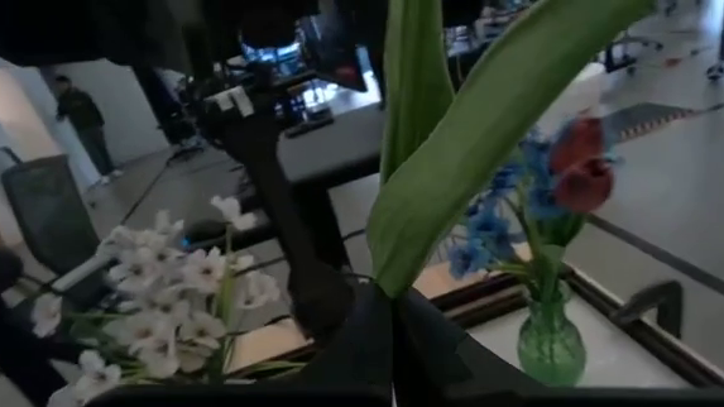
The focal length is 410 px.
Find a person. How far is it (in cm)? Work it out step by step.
Position in the image: (80, 114)
Opposite edges: (75, 131), (100, 112)
Size in pixels = √((100 - 75)² + (131 - 112)²) = 31 px
Real size ≈ 34.6 cm
Depth = focal length · real size / size in pixels = 410 · 34.6 / 31 = 457.6 cm
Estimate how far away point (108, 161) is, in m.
4.75
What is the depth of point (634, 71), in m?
4.18
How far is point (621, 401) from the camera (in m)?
0.04
